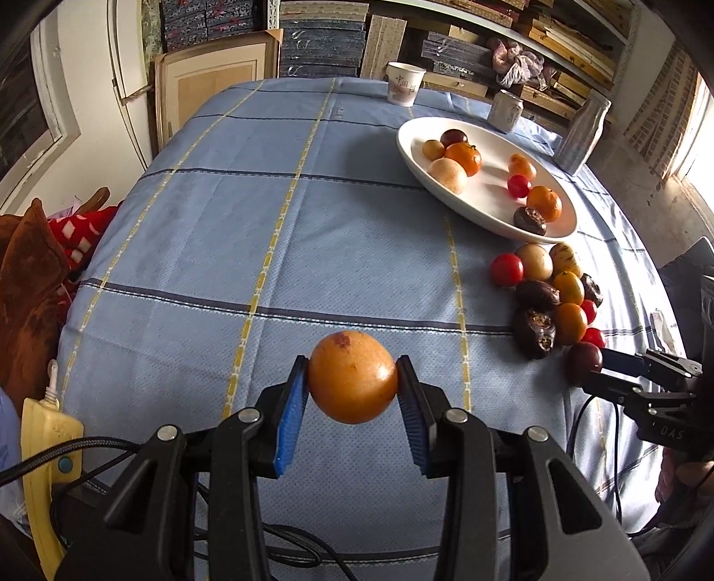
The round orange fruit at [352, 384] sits 10.0 cm from the camera.
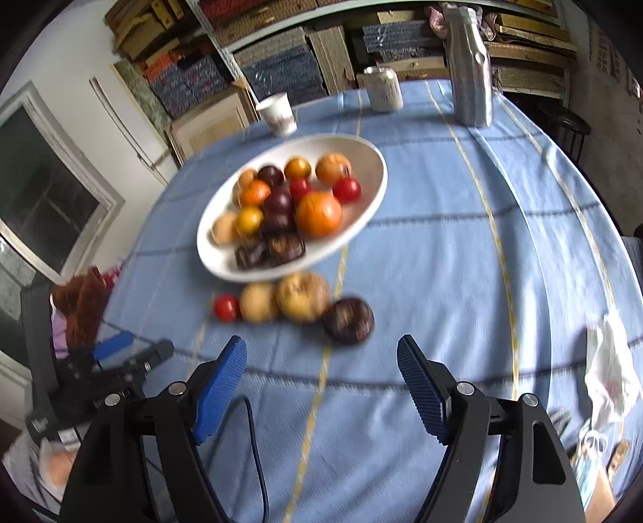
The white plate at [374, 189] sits 24.5 cm from the camera.
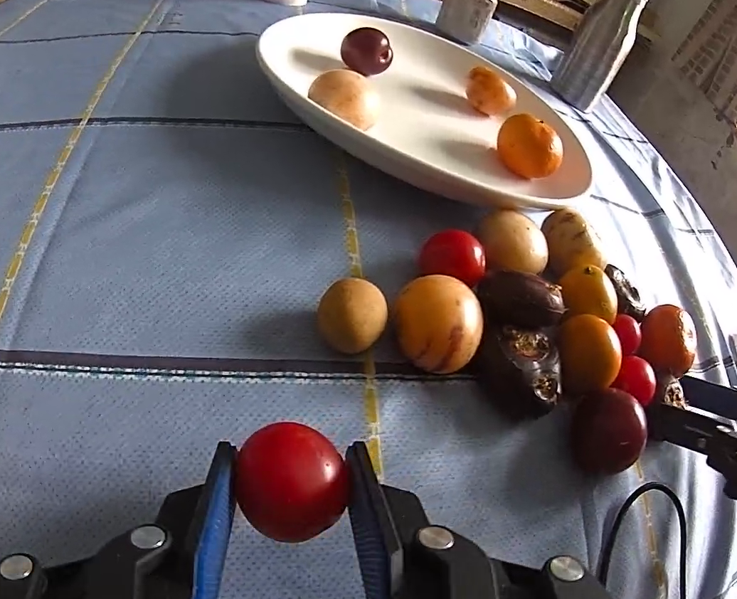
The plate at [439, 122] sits 30.3 cm from the camera.
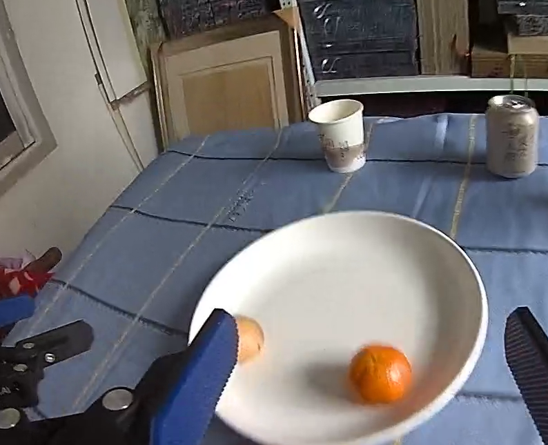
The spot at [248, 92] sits 144.4 cm from the camera.
